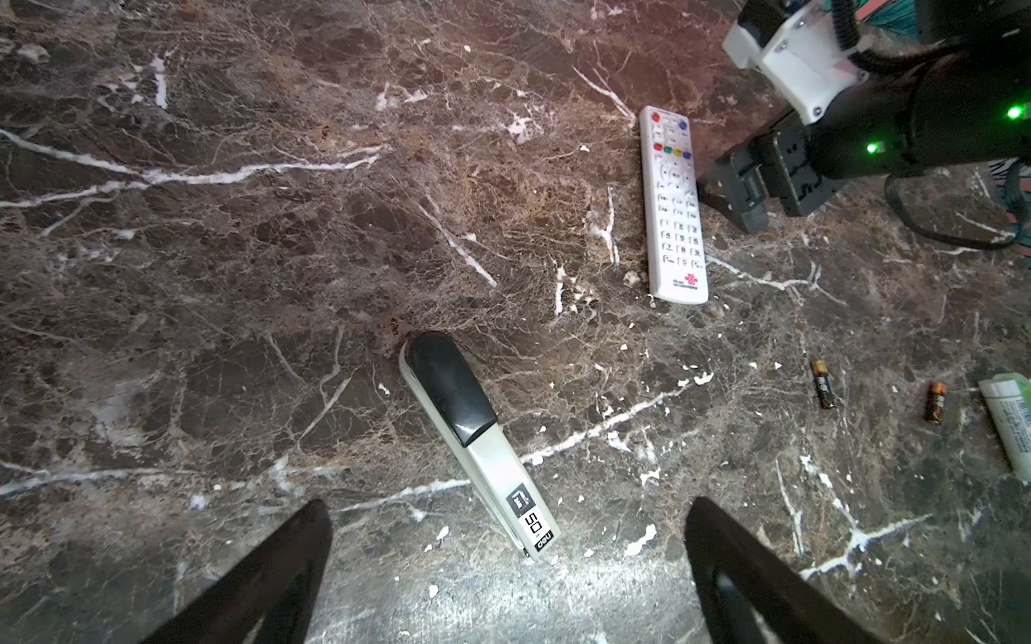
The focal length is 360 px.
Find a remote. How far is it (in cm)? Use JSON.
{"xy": [678, 278], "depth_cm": 31.1}
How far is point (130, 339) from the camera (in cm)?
21.8
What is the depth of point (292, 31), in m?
0.291
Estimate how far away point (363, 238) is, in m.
0.268
